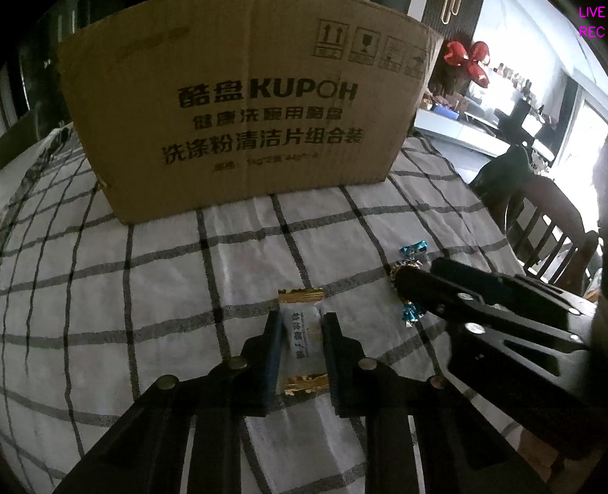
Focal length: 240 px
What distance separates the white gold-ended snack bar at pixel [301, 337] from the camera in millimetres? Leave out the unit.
114
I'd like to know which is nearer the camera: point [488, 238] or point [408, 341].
point [408, 341]
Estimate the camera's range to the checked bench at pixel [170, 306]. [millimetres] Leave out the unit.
120
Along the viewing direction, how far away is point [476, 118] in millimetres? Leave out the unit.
1948
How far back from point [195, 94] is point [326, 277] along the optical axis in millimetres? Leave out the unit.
51
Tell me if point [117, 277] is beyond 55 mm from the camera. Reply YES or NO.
YES
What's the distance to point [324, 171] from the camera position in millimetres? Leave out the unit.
175
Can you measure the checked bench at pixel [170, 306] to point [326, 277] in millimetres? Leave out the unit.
96
